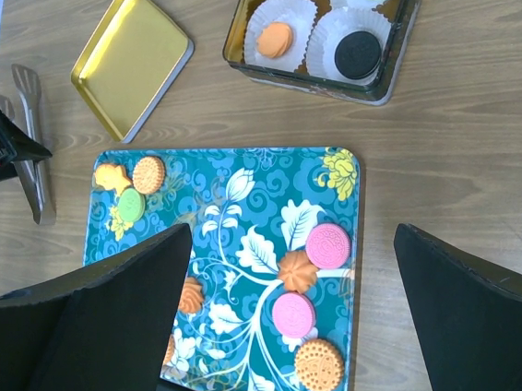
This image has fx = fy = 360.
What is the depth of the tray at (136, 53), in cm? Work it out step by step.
True size: about 17.6 cm
Edges: (93, 111), (163, 12)
Apparent size = sqrt((163 - 93)^2 + (111 - 12)^2) = 121 px
Distance = focal length * true size / apparent size = 360 * 17.6 / 121 = 52.4 cm
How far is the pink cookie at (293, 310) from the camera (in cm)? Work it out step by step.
True size: about 4.4 cm
Edges: (293, 292), (293, 337)
Apparent size = 337 - 292 = 45 px
Distance = focal length * true size / apparent size = 360 * 4.4 / 45 = 35.2 cm
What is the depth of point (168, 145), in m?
0.464
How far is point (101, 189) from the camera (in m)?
0.502
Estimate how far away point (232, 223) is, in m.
0.405
